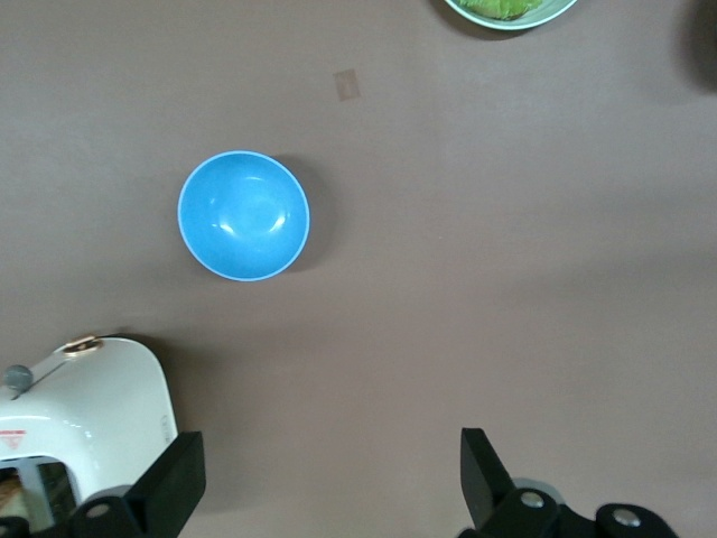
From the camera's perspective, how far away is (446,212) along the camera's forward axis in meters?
0.51

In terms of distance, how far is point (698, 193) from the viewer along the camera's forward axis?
520mm

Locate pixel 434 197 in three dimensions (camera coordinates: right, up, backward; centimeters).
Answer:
(8.4, 8.9, -50.7)

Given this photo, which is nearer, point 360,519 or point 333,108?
point 333,108

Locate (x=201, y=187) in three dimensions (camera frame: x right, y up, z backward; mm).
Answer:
(-168, 90, -452)

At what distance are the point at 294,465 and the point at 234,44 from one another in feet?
1.70

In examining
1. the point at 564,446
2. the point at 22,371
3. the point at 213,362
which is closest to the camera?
the point at 22,371

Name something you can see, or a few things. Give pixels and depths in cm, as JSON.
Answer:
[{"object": "white appliance", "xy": [121, 401], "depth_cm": 43.6}]

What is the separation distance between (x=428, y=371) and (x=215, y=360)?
269mm

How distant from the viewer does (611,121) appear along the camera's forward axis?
0.50 meters

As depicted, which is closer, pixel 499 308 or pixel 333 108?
pixel 333 108

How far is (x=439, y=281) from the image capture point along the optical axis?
53.1cm

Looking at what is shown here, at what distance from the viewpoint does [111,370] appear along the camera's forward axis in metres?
0.45

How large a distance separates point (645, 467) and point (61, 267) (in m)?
0.81

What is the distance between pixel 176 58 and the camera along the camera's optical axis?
460 mm

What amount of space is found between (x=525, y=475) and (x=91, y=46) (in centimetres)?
74.7

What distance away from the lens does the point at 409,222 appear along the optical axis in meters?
0.51

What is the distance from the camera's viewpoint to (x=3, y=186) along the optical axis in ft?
1.58
